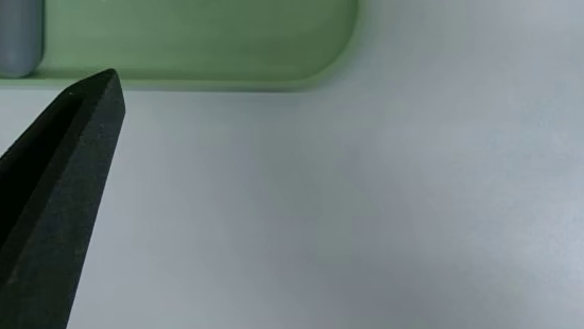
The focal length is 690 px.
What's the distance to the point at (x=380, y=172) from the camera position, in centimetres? 30.1
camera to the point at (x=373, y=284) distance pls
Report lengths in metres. 0.310
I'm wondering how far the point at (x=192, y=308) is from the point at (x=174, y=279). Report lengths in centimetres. 1.6
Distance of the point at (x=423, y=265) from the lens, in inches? 11.9
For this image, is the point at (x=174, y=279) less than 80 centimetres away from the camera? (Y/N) Y
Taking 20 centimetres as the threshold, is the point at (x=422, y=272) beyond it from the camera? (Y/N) Y
